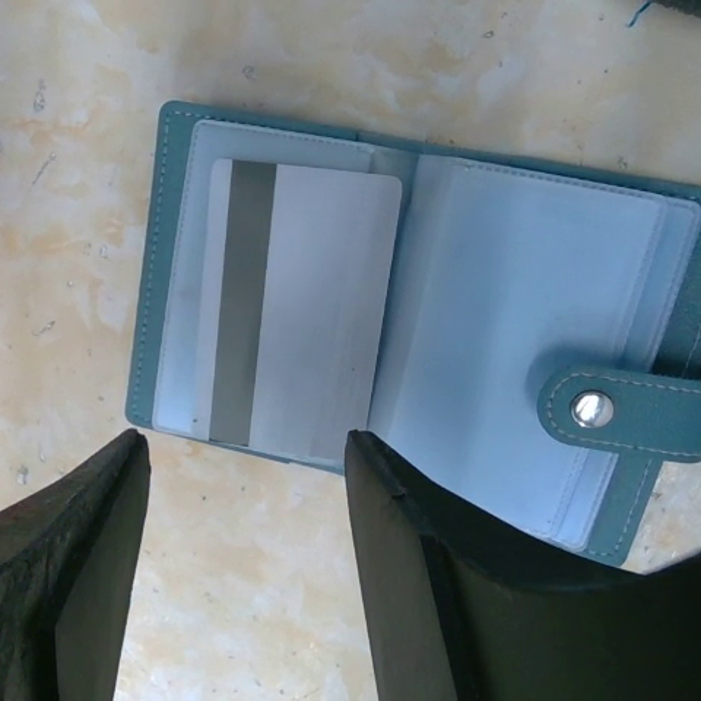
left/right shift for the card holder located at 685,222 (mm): right 105
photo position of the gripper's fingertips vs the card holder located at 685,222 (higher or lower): lower
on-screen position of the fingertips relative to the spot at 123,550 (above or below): above
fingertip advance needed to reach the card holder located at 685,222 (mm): 41
